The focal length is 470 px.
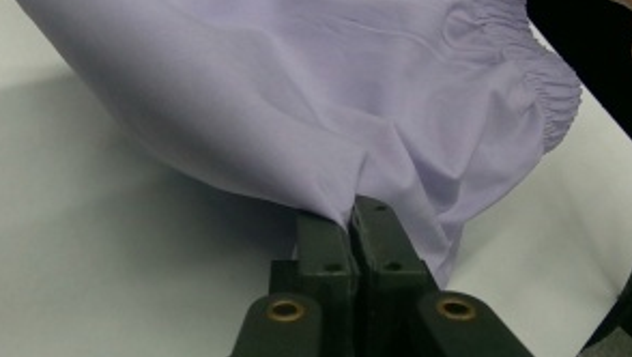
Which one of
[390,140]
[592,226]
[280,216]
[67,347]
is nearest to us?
[390,140]

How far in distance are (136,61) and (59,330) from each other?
0.118 metres

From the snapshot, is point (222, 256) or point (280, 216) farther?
point (280, 216)

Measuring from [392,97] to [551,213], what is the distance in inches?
10.12

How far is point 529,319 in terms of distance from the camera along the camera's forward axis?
0.972 ft

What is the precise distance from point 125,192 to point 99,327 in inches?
2.44

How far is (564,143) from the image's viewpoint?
42.7 cm

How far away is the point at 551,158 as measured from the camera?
0.404 metres

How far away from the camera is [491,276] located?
298mm

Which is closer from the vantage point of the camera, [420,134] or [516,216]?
[420,134]

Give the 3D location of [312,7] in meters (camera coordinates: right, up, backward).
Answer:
(-0.001, 0.065, -0.181)

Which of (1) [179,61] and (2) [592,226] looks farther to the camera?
(2) [592,226]

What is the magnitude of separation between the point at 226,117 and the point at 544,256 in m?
0.299

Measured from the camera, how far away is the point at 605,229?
390mm

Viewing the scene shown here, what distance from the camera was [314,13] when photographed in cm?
18.0

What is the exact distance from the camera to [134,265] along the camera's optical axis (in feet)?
0.645

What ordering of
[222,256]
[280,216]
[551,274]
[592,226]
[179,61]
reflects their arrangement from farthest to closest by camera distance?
[592,226] → [551,274] → [280,216] → [222,256] → [179,61]

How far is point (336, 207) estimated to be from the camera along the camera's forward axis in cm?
10.3

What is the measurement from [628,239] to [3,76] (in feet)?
1.517

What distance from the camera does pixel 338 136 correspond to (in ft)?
0.415

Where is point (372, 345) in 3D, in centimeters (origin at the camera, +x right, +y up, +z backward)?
(1.0, -2.9, -7.9)

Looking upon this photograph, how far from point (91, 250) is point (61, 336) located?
0.119ft

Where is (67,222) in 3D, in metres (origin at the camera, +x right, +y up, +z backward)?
(-0.105, -0.019, -0.192)
